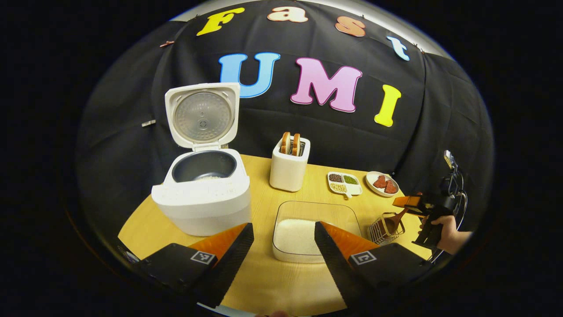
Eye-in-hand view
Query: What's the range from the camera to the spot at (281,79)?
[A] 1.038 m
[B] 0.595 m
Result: B
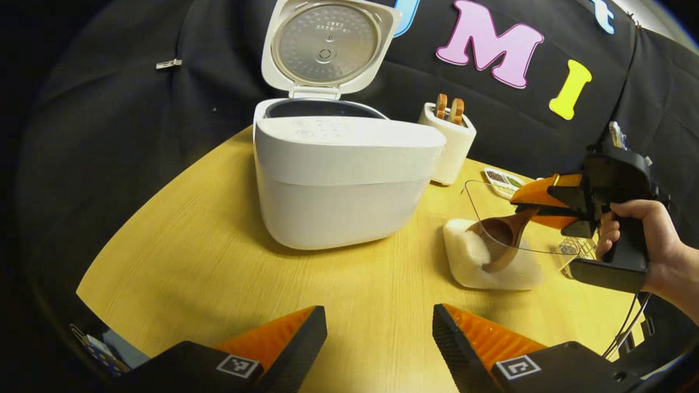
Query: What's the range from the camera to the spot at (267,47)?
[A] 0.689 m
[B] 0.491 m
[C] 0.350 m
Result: C
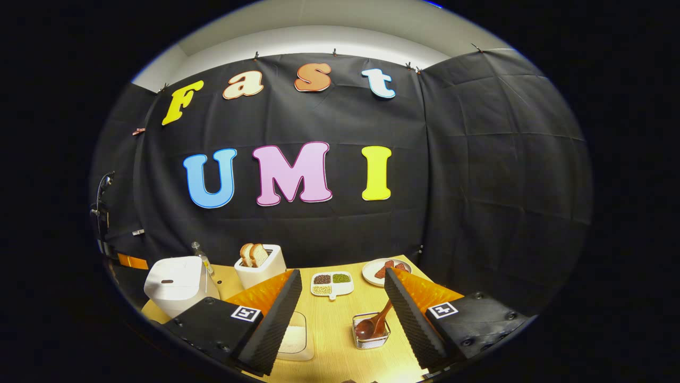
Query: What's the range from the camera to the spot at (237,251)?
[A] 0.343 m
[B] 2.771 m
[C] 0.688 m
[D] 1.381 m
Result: C
